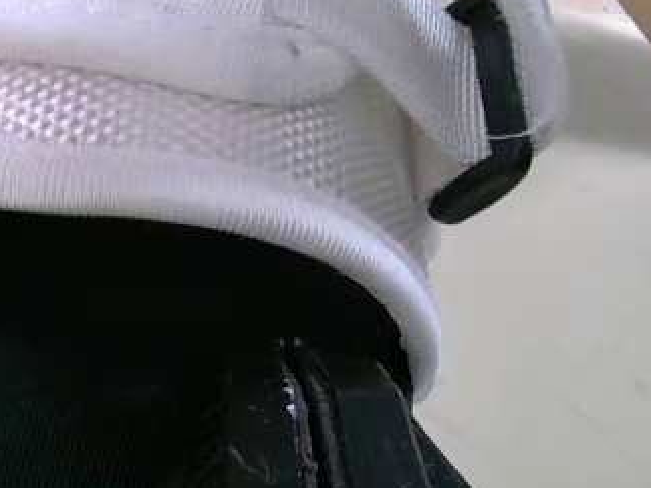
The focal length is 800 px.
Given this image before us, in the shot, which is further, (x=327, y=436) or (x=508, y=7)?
(x=508, y=7)

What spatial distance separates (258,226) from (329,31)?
0.94 inches

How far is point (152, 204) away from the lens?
7.6cm

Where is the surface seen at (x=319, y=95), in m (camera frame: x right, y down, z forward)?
(-0.001, -0.016, 0.089)

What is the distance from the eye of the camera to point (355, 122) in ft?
0.304

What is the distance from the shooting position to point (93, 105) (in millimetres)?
78

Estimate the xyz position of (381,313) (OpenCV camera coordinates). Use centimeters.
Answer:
(0.7, 0.9, 10.4)

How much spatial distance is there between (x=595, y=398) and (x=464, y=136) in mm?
115

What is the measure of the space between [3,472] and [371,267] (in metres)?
0.047

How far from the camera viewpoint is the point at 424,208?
104 mm

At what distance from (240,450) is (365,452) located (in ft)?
0.035

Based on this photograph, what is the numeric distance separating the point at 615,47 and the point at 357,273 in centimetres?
31.9

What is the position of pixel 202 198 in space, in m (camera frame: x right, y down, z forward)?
(-0.012, -0.004, 0.077)

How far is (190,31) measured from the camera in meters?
0.081

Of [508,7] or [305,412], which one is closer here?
[305,412]

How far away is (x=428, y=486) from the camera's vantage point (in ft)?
0.214

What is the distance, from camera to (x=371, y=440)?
0.224ft

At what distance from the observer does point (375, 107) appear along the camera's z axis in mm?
96

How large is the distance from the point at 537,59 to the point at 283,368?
0.162 feet

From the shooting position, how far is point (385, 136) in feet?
0.317
